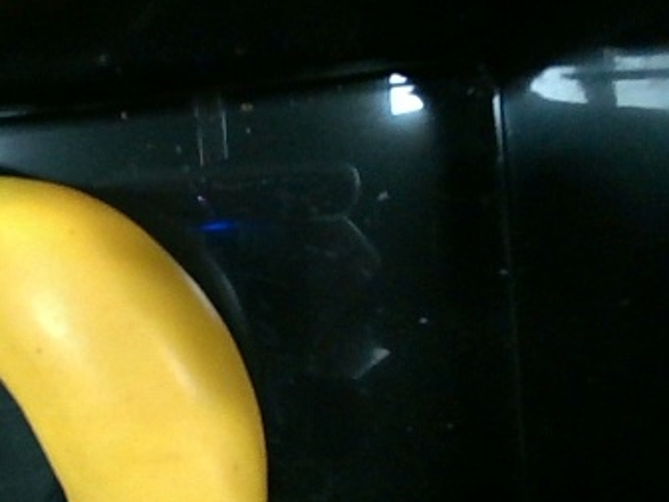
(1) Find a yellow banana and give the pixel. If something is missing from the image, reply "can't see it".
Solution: 126,417
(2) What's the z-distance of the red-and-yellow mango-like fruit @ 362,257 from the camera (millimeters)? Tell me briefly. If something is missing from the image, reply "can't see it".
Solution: can't see it
